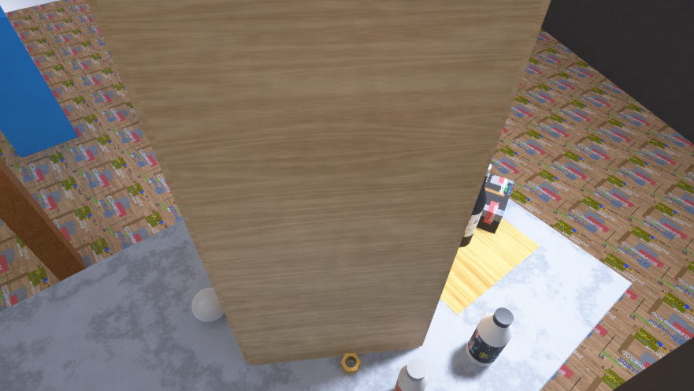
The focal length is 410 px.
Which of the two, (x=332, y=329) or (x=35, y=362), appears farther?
(x=35, y=362)

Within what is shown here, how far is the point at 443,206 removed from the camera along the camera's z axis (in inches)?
18.53

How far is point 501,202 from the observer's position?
3.104ft

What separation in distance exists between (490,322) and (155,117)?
59.7cm

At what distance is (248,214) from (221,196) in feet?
0.13

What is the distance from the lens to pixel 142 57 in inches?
11.89

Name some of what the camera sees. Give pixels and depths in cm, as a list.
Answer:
- bottle (490, 337): 68.2 cm
- ball (207, 305): 76.6 cm
- nut (347, 369): 73.2 cm

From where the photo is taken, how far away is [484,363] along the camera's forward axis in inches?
29.40

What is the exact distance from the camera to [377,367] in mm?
752

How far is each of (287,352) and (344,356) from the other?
0.344 feet

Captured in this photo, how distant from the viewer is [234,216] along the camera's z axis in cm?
44.3

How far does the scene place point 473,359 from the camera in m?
0.76

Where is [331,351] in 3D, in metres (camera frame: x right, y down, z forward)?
(-0.029, 0.287, 0.745)

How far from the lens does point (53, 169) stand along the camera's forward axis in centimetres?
231.3

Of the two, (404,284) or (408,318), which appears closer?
(404,284)

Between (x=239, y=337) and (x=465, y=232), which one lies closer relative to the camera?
(x=239, y=337)

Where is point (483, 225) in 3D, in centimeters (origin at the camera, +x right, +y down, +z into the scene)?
(32.4, 7.2, 96.5)

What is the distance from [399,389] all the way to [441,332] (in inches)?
7.18
